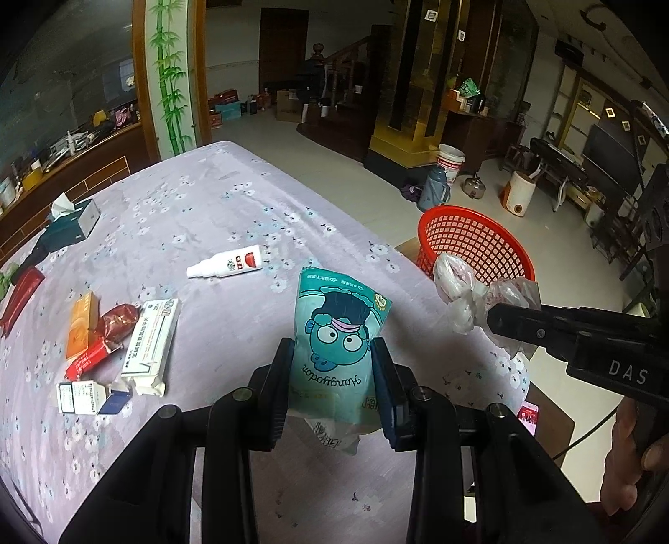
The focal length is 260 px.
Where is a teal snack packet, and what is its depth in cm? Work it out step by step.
Location: (338, 334)
Opposite edges: (292, 356), (371, 363)
Size in pixels = √((371 - 292)² + (363 - 356)²) = 79 px
Real size ≈ 3.2 cm
Depth = focal length · real size / size in pixels = 260 · 3.2 / 79 = 10.5 cm
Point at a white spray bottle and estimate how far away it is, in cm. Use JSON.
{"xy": [228, 263], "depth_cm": 28.8}
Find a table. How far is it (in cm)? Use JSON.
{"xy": [218, 218], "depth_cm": 38.3}
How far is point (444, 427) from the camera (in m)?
0.060
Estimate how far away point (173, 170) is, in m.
0.510
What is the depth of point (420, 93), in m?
1.435
